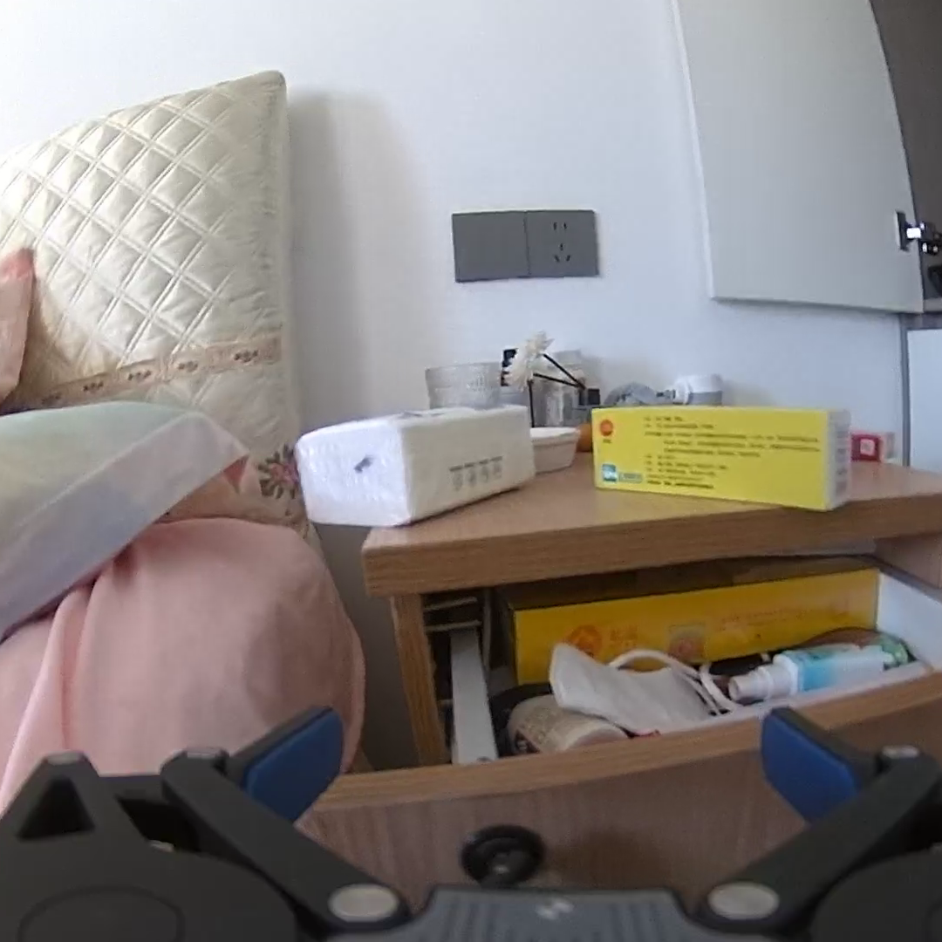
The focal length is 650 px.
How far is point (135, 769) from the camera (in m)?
0.20
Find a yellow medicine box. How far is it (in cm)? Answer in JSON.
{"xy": [722, 457], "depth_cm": 35.7}
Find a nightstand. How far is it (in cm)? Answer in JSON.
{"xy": [651, 523], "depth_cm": 33.0}
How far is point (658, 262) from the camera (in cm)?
74.5
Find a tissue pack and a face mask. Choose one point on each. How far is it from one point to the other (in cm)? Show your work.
Tissue pack: at (425, 467), depth ≈ 35.1 cm
Face mask: at (625, 689), depth ≈ 35.6 cm
Difference across the image ≈ 16.7 cm
Depth difference = 35.6 - 35.1 = 0.5 cm
Straight-line distance = sqrt(difference across the image^2 + depth difference^2) = sqrt(16.7^2 + 0.5^2) = 16.7 cm
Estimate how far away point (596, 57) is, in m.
0.65
